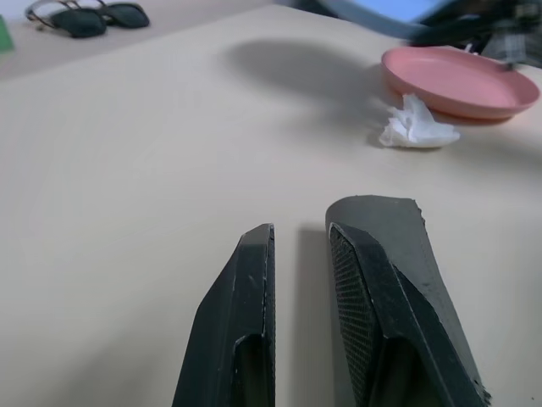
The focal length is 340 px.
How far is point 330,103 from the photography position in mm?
365

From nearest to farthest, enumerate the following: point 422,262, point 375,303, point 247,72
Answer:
point 375,303
point 422,262
point 247,72

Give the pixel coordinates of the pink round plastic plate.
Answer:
[457, 81]

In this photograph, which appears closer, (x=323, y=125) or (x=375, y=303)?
(x=375, y=303)

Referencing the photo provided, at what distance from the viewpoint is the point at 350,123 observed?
33.6 centimetres

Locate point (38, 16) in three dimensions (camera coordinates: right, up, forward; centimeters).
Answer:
(-34.6, 28.0, 49.3)

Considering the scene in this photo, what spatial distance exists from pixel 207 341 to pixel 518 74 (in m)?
0.548

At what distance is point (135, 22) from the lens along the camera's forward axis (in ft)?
1.660

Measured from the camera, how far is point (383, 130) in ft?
1.091

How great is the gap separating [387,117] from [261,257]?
1.054ft

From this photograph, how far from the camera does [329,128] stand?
325mm

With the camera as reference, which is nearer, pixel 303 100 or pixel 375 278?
pixel 375 278

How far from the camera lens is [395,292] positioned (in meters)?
0.066

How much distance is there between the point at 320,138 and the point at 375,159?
2.10 inches

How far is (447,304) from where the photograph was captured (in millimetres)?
141

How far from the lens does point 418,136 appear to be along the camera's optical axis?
0.990 feet

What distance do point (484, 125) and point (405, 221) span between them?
258 mm

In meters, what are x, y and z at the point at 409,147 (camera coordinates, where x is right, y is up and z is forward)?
(0.128, 0.053, 0.310)
